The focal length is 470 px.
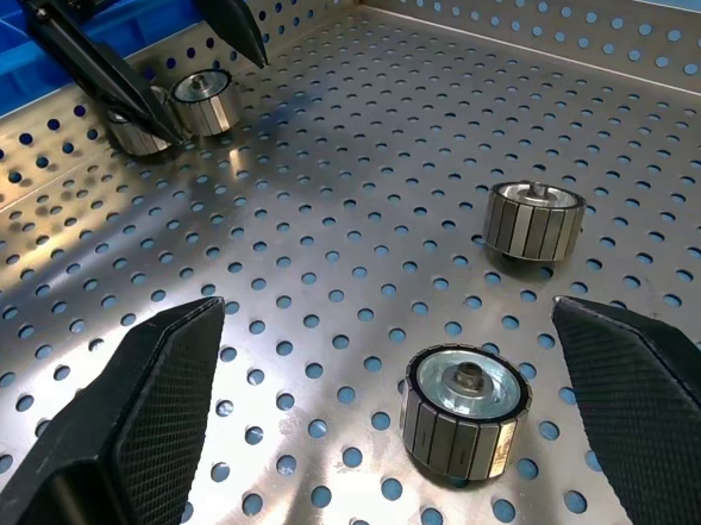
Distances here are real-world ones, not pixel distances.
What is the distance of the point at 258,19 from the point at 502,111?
175 mm

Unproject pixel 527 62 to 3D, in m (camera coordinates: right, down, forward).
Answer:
(0.114, -0.129, 0.303)

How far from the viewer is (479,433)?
122mm

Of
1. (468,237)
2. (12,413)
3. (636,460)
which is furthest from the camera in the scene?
(468,237)

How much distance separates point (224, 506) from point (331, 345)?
0.06 metres

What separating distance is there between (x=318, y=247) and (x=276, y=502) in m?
0.10

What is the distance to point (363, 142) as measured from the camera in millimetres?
257

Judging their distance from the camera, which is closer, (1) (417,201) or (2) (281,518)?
(2) (281,518)

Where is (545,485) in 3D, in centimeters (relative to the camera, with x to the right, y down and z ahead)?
(5.8, 6.6, 14.0)

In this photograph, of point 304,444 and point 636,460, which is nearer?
point 636,460

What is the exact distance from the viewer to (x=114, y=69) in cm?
21.7

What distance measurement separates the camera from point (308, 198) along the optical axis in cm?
22.9

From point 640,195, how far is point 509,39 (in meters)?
0.16

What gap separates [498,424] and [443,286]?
0.08m

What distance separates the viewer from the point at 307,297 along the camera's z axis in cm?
19.0

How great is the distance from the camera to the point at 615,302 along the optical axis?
0.18 m

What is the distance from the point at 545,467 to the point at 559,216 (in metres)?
0.09

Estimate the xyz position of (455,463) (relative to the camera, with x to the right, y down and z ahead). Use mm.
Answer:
(29, 55, 128)

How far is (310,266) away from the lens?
20.0 centimetres

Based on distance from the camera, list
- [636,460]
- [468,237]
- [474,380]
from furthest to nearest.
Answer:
[468,237]
[474,380]
[636,460]

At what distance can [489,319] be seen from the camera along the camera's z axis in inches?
7.03

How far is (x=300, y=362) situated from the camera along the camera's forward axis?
0.560 ft

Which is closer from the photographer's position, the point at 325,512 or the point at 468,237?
the point at 325,512
